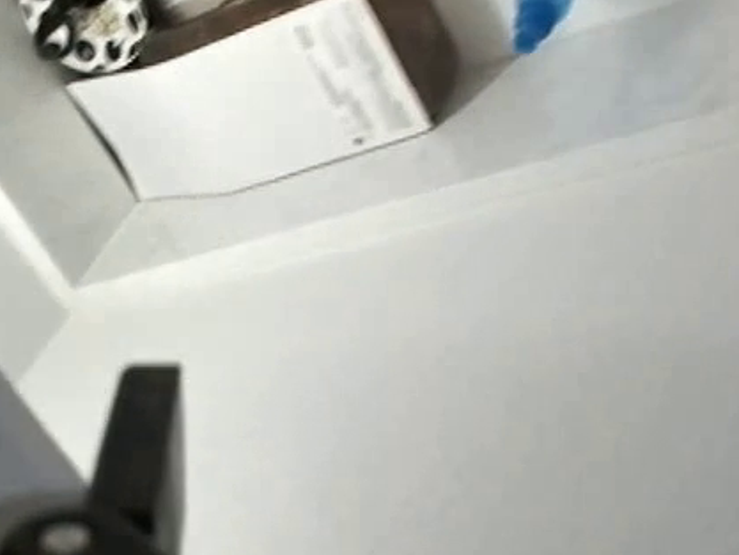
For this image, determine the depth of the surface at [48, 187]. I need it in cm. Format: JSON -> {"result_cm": 96.2}
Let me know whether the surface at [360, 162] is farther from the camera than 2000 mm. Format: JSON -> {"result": false}
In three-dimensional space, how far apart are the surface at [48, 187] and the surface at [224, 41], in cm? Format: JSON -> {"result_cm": 19.8}
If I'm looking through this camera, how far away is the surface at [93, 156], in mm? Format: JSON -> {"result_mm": 1004}
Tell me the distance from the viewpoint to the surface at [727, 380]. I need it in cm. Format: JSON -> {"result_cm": 56.7}
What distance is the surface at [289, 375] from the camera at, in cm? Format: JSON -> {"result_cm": 73.4}
